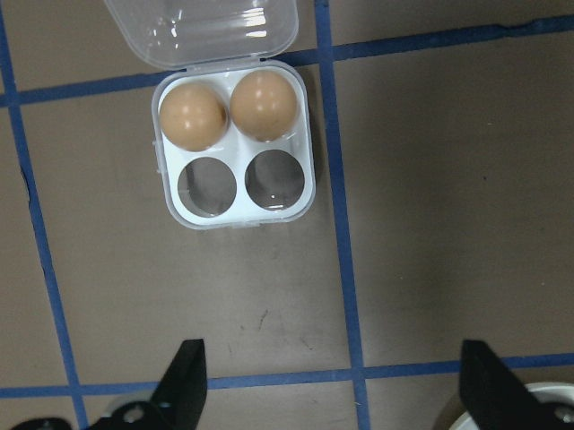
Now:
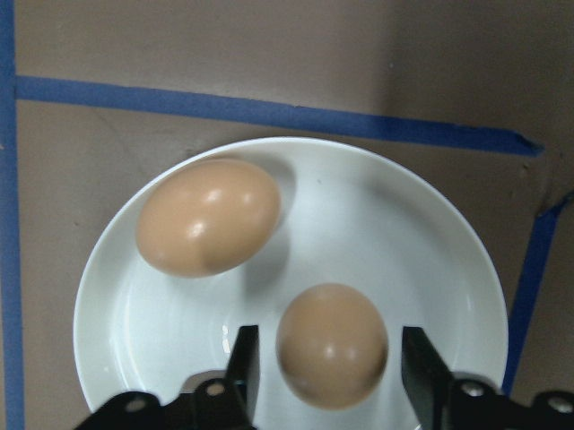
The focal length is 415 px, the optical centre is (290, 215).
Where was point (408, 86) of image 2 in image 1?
out of view
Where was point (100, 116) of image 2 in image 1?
[411, 379]
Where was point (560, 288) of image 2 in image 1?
out of view
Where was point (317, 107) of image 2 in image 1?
[535, 354]
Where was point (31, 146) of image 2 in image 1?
[374, 400]
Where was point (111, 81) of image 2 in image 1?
[416, 360]
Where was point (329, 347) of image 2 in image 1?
out of view
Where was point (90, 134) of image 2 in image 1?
[406, 389]
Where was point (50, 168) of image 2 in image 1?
[385, 410]
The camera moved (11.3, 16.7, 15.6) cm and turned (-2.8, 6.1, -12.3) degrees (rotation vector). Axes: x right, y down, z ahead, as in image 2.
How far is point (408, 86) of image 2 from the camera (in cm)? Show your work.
Match in image 1: out of view, so can't triangulate
Estimated depth ≈ 17.2 cm
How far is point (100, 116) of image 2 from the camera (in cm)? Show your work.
Match in image 1: (411, 379)
Lens distortion: small
Without the rotation = (411, 379) rotated by (2.8, -6.1, 12.3) degrees = (329, 369)
Shift in y = 369 - 116 = 253 px
Pixels from centre = 369 - 215 = 154 px
Depth = (focal length · move down - pixels from centre · move ahead) / shift = (415 · 16.7 - 154 · 15.6) / 253 = (6930.5 - 2402.4) / 253 = 4528.1 / 253 = 17.9 cm
